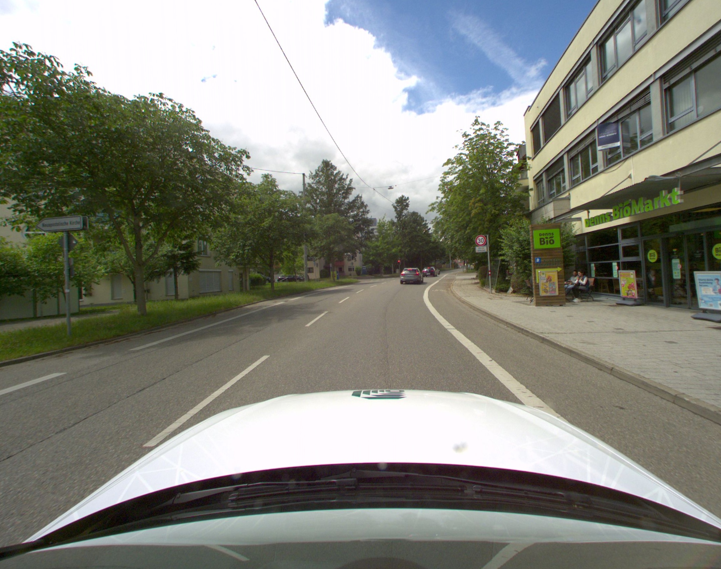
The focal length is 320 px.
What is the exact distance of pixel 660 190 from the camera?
8.39 m

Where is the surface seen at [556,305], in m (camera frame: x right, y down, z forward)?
(7.17, 0.73, 11.47)

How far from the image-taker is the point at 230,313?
13.9 meters

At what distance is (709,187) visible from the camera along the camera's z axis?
7814 millimetres

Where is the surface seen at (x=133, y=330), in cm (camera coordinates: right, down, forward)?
(-655, 130, 972)

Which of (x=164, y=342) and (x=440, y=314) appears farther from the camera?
(x=440, y=314)

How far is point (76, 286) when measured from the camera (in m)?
15.8

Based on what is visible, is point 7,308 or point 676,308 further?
point 7,308

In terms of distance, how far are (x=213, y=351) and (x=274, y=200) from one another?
16783 millimetres

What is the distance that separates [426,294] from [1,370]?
16032 millimetres

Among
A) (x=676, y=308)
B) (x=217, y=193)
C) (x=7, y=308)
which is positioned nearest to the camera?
(x=676, y=308)

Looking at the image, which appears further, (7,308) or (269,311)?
(7,308)

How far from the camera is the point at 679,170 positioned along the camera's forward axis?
7.19m

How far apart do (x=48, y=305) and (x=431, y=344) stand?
20014 mm

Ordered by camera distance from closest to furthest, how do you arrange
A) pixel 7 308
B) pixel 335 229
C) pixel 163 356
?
pixel 163 356, pixel 7 308, pixel 335 229

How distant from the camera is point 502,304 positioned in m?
12.6

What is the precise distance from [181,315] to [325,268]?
2638 inches

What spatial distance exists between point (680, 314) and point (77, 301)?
25905 mm

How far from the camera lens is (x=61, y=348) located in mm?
7730

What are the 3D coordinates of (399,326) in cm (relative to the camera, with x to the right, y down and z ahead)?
(105, 109, 853)

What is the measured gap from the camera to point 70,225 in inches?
340

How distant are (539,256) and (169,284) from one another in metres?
27.0

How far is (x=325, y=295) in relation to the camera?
20.1 m
